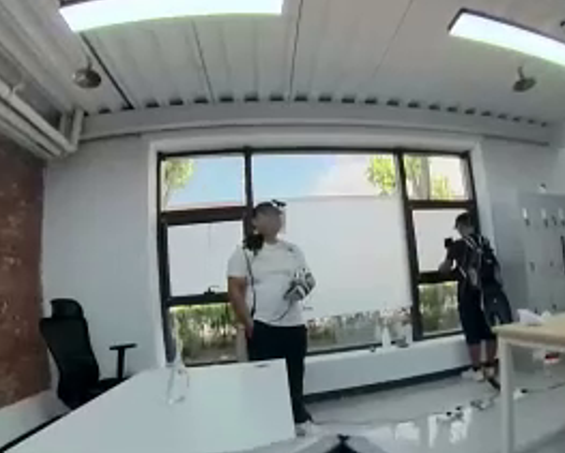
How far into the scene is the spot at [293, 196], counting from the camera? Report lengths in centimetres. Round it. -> approximately 336 cm
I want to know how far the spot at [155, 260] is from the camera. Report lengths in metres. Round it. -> approximately 3.01 m
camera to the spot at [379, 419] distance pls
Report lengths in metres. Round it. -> approximately 1.99 m
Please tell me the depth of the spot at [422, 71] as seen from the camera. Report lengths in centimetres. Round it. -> approximately 260 cm
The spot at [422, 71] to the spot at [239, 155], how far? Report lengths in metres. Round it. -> approximately 1.93 m
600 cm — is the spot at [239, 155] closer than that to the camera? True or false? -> true
